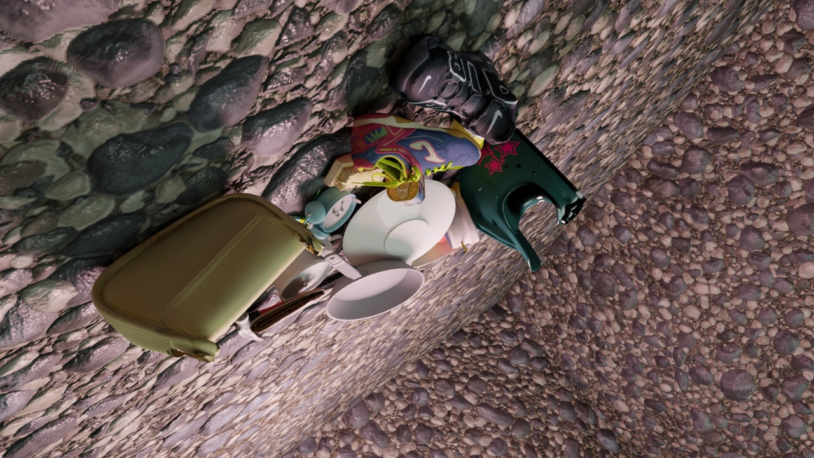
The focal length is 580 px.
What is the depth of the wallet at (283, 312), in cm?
100.7
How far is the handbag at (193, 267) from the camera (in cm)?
70.3
